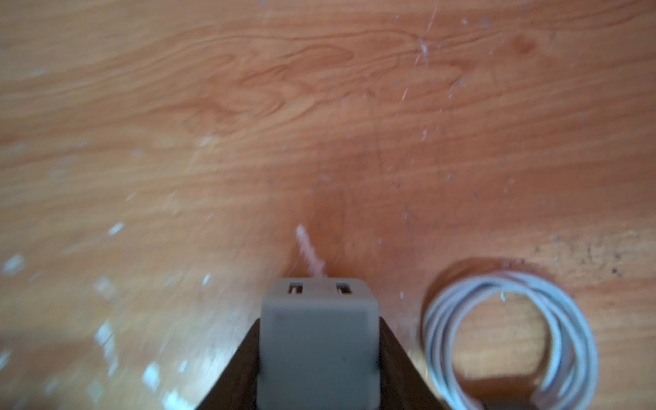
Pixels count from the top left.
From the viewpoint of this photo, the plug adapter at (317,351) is 73 mm away.
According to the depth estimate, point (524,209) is 107 mm from the camera.
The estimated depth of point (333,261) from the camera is 108 mm.
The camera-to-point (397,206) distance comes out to 107 mm.
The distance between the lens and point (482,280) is 100 mm.
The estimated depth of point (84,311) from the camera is 108 mm.
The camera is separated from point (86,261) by 108 mm.
